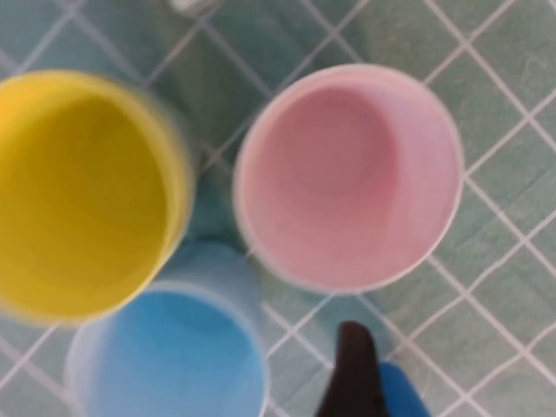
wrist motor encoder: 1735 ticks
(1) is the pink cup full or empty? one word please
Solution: empty
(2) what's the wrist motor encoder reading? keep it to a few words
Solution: 1735 ticks
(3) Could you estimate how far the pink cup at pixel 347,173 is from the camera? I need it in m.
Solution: ~0.262 m
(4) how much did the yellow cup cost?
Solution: i can't tell its price from a photo.
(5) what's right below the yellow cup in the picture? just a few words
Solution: a light blue cup
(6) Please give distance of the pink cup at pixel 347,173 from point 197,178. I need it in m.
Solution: ~0.077 m
